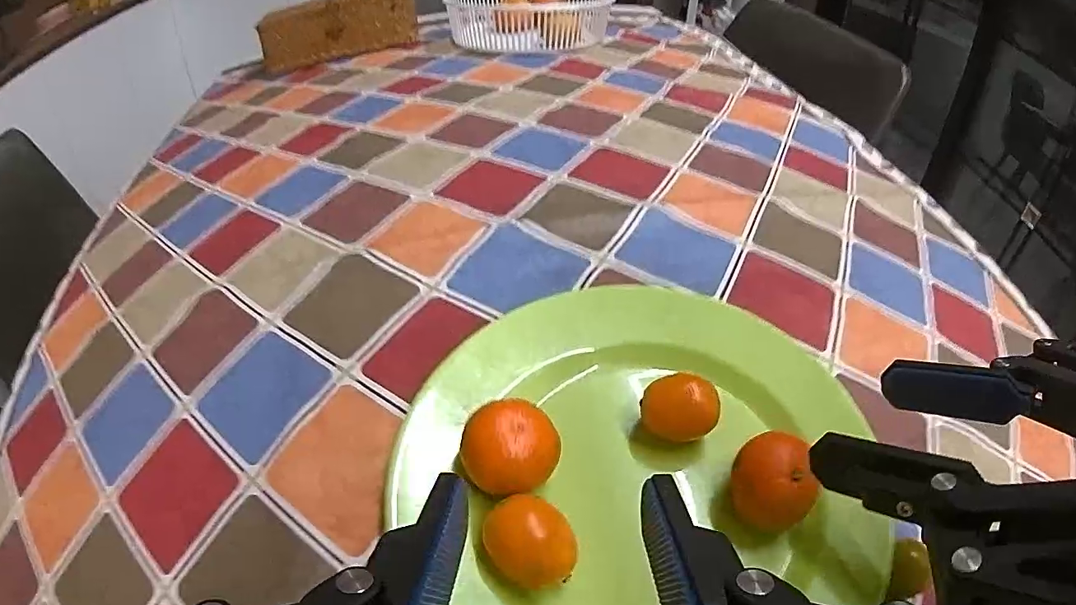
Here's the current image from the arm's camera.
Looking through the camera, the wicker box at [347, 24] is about 599 mm away.
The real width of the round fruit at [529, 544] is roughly 31 mm.
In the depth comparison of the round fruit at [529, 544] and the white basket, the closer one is the round fruit.
